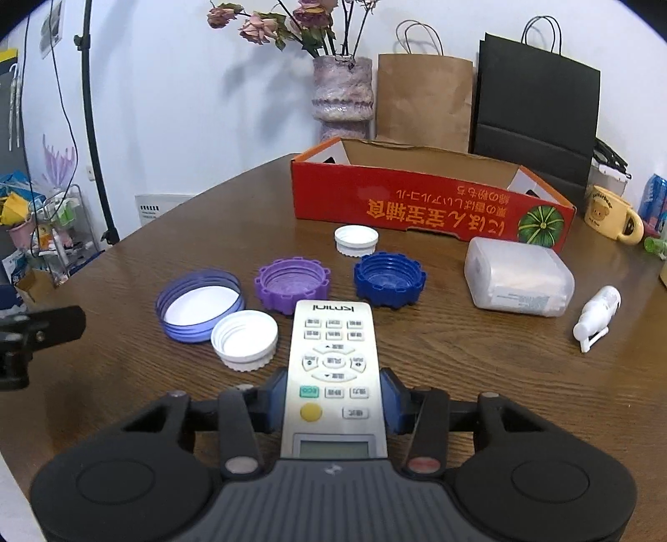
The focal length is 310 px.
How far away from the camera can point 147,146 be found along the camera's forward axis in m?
0.868

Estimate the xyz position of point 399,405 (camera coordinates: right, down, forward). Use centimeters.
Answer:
(2.2, 3.5, 9.9)

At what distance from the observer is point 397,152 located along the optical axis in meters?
0.473

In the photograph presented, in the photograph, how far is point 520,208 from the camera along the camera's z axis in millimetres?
273

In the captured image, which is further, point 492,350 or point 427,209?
point 427,209

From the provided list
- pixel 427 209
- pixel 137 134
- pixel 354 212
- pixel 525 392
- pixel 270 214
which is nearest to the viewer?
pixel 525 392

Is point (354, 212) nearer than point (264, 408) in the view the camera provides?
No

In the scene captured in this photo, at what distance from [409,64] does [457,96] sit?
0.118 metres

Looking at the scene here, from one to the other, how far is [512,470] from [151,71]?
3.992 feet

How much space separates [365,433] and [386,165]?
479mm

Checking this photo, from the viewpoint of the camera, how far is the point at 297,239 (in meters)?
0.310

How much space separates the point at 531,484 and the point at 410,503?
0.081ft

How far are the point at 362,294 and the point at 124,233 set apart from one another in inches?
56.41

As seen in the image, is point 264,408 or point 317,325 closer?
point 264,408

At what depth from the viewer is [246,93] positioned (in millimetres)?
672

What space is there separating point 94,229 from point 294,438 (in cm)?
178.2

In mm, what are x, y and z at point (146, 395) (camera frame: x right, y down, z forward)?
(-113, 56, 156)

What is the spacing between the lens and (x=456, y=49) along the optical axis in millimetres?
459

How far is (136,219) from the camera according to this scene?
110.5 cm

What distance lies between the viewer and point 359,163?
499 mm

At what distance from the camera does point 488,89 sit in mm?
418

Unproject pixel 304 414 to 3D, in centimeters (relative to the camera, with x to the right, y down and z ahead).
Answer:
(-1.2, 4.5, 11.9)

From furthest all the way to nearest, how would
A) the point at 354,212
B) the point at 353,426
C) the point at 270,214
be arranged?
the point at 270,214 → the point at 354,212 → the point at 353,426
